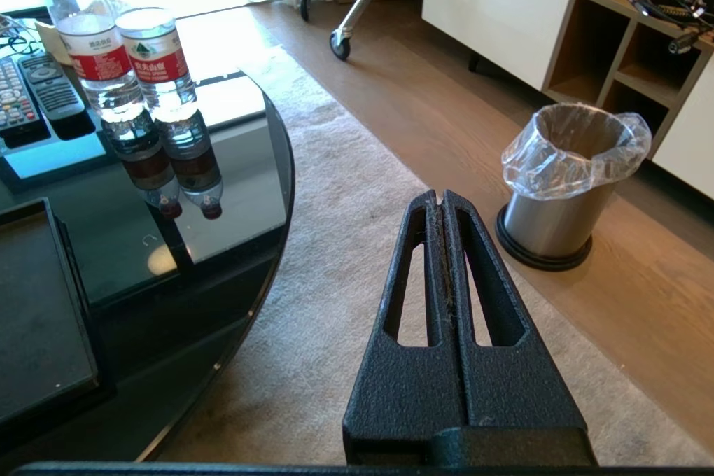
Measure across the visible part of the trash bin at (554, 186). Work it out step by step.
Physical size ≈ 37.1 cm
Edges: (512, 256), (601, 109)
Apparent size = √((601 − 512)² + (256 − 109)²) = 172 px
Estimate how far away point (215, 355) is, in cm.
38.9
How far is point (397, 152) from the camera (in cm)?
133.9
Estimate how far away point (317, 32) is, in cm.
182.7
